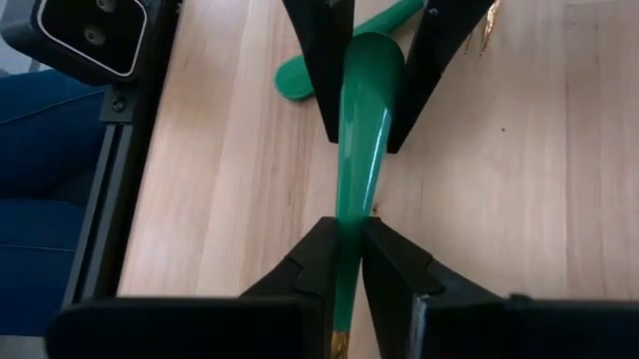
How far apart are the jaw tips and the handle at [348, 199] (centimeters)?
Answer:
1.5
